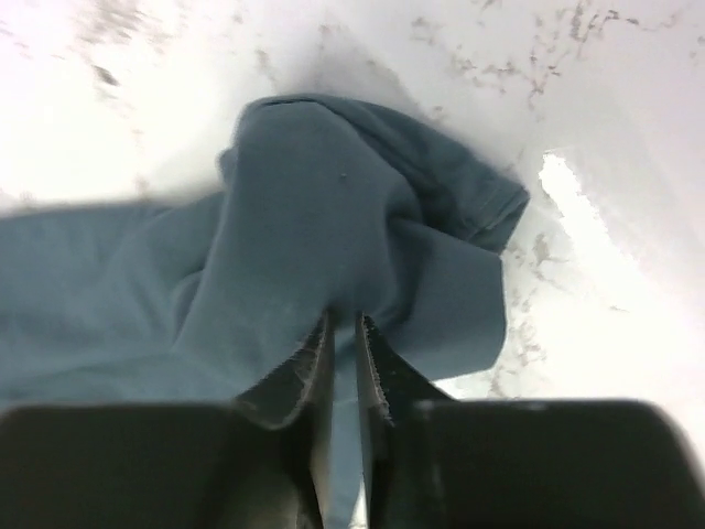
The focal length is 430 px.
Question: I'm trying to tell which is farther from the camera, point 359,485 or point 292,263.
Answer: point 359,485

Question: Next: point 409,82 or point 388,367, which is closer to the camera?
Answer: point 388,367

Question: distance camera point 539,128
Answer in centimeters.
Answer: 16.4 cm

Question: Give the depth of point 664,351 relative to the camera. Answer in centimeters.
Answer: 17.3 cm

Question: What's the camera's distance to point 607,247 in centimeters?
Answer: 16.9 cm

